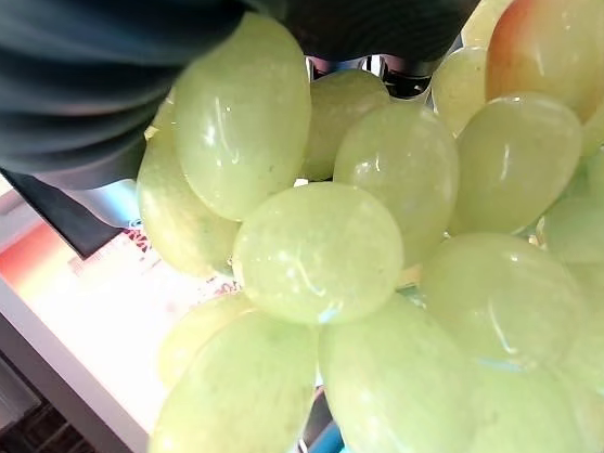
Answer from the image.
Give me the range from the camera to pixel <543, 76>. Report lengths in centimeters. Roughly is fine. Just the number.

8

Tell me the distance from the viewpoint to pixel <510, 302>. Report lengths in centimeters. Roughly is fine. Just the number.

7

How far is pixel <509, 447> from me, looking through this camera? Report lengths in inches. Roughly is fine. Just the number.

3

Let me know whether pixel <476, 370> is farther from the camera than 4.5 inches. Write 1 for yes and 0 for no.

0

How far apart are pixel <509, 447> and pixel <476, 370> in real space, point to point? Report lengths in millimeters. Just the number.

17

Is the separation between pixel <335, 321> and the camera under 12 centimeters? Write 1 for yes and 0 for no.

1

